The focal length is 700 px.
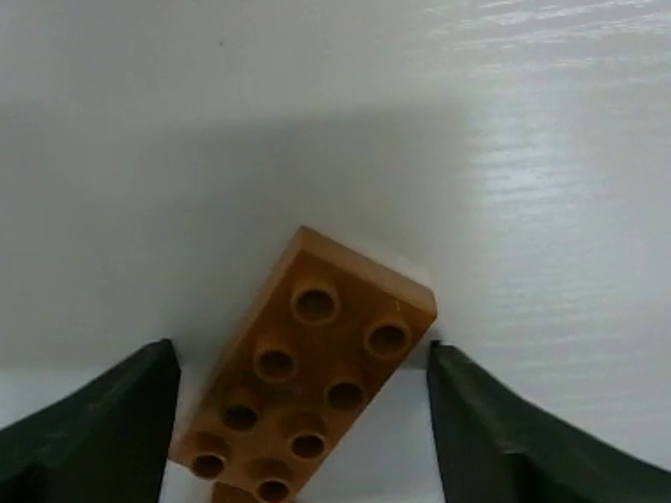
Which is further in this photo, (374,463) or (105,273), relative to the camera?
(374,463)

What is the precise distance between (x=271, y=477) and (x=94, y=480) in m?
0.059

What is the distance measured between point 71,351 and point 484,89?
101 mm

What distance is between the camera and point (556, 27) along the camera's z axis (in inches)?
4.68

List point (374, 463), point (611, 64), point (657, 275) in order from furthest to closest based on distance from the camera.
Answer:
1. point (374, 463)
2. point (657, 275)
3. point (611, 64)

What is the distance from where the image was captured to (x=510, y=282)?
14.3 cm

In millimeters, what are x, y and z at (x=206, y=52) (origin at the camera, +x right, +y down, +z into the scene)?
(-22, -34, 120)

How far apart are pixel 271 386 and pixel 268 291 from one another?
2.0 centimetres

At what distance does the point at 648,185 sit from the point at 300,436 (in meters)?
0.086

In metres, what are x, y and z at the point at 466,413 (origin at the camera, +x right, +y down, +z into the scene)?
(0.021, 0.025, 0.108)

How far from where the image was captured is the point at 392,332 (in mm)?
136

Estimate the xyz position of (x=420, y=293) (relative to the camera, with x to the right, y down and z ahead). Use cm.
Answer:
(1.7, 0.8, 13.8)

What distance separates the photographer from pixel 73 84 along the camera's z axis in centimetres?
12.2

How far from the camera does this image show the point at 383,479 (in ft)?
0.557

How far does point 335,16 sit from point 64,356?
0.093m

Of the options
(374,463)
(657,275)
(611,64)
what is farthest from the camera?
(374,463)

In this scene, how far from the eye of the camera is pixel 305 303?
0.435 ft

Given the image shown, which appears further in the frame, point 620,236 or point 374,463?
point 374,463

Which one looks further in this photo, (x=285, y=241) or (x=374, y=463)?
(x=374, y=463)

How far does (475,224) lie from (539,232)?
0.043ft

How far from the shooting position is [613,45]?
0.394 feet

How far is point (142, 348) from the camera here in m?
0.150

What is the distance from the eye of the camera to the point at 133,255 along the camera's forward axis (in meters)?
0.139
